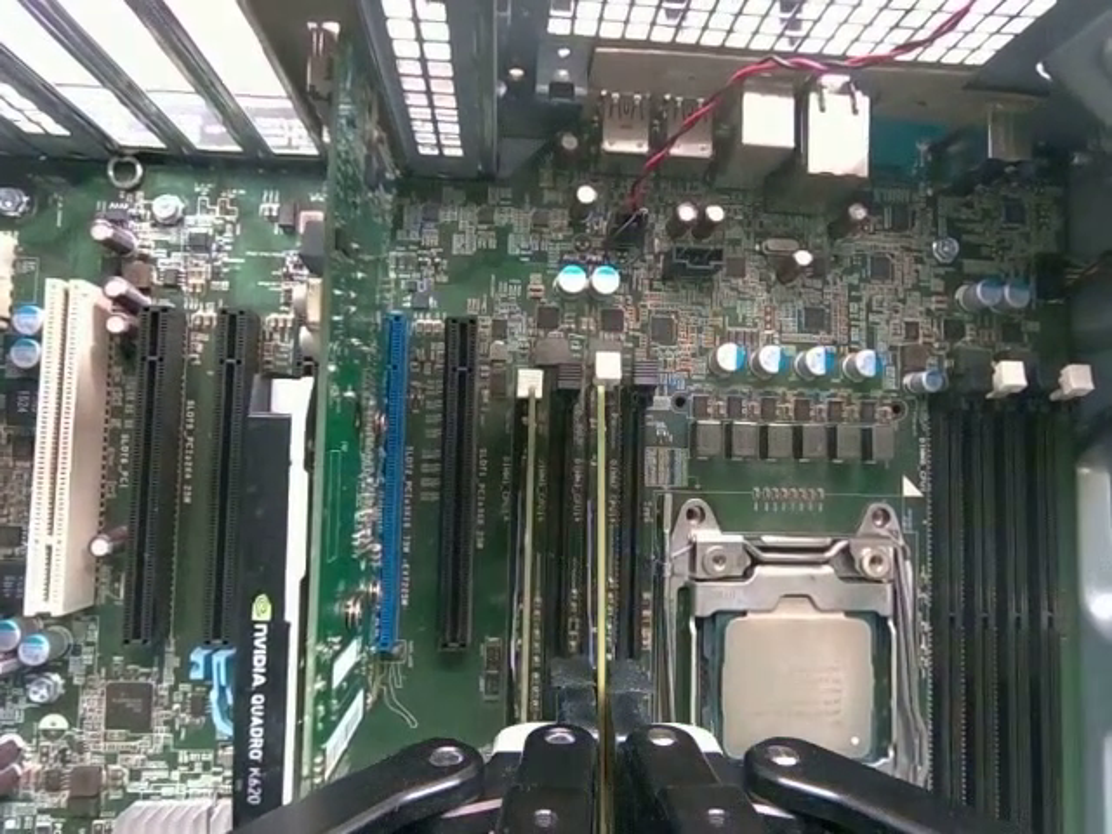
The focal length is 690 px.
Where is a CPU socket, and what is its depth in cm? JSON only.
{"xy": [800, 668], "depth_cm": 19.1}
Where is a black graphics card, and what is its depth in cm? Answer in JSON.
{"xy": [263, 575], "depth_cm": 12.2}
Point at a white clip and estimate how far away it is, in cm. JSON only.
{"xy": [607, 365], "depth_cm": 18.0}
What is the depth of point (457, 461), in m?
0.19
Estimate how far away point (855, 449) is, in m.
0.20
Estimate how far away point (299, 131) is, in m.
0.18
